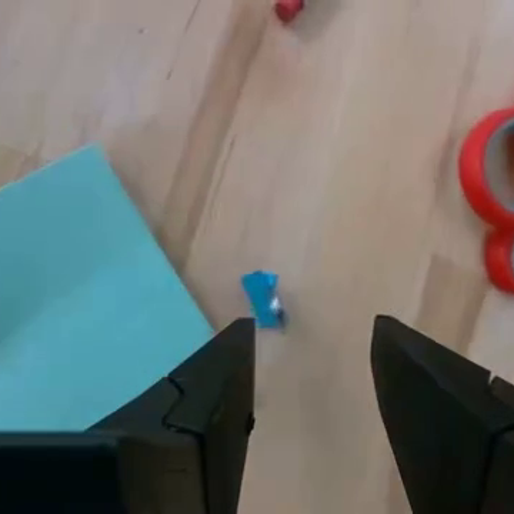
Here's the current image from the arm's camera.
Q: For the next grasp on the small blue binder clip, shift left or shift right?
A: left
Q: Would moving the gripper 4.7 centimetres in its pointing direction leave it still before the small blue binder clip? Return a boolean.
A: false
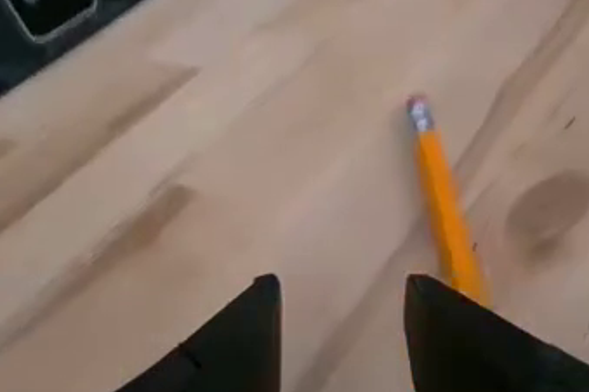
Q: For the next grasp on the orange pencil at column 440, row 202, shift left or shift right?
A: right
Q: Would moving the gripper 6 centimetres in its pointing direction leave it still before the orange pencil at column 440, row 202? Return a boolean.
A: false
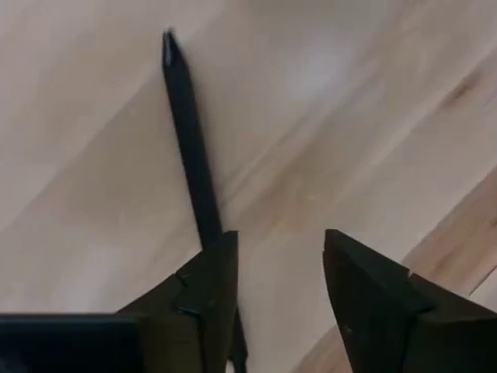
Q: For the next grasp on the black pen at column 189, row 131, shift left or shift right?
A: left
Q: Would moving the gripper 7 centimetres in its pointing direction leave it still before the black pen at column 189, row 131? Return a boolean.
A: false
